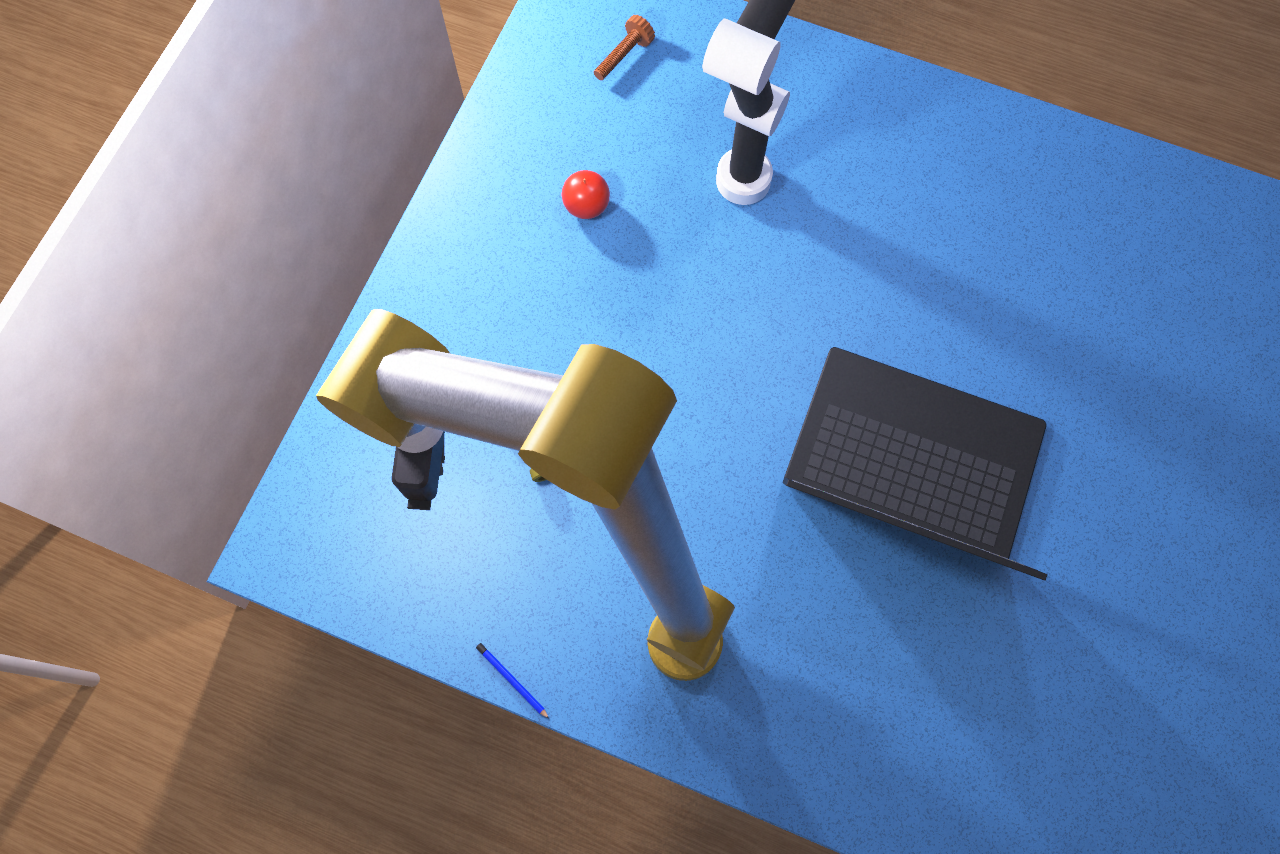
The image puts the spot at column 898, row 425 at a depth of 1.48 m.
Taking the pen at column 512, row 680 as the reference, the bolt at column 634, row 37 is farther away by 0.28 m.
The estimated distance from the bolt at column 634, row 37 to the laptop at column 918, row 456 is 0.76 m.
